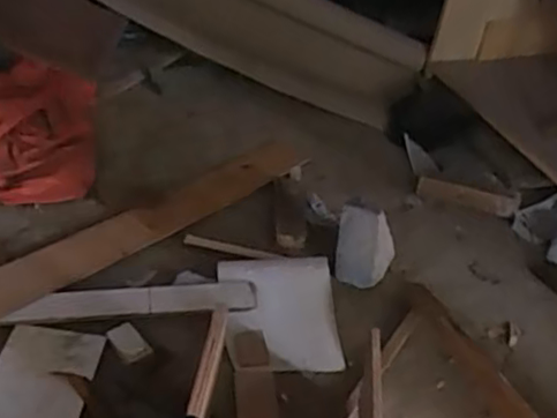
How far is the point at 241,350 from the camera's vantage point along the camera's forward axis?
1.056 meters

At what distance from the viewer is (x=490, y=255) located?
4.366 feet

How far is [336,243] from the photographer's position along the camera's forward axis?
1238 millimetres

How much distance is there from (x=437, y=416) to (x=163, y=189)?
2.029 feet

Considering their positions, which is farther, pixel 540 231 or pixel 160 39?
pixel 160 39

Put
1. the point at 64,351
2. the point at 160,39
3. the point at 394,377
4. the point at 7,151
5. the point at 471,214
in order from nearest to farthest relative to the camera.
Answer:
the point at 64,351
the point at 394,377
the point at 7,151
the point at 471,214
the point at 160,39

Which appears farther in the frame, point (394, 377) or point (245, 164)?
point (245, 164)

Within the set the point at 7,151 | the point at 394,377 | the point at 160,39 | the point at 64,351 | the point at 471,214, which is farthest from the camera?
the point at 160,39

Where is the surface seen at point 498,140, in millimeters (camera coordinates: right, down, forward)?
(469, -147, 1561)

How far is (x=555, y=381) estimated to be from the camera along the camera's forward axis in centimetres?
111.3

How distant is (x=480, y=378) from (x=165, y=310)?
0.478 m

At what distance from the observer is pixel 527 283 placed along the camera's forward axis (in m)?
1.284

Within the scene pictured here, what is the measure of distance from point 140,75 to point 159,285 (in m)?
0.617

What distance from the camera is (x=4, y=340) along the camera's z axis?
989 millimetres

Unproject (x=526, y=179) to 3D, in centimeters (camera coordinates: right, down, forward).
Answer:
(51.1, -6.1, 151.2)

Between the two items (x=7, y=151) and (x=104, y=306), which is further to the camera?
(x=7, y=151)

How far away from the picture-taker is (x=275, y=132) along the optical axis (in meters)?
1.535

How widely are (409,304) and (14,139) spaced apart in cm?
75.5

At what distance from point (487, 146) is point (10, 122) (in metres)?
0.966

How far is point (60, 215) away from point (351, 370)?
549mm

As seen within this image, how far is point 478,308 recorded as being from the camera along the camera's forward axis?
1224 millimetres

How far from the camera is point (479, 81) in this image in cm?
177.3

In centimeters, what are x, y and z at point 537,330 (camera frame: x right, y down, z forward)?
(42.0, 19.7, 119.2)
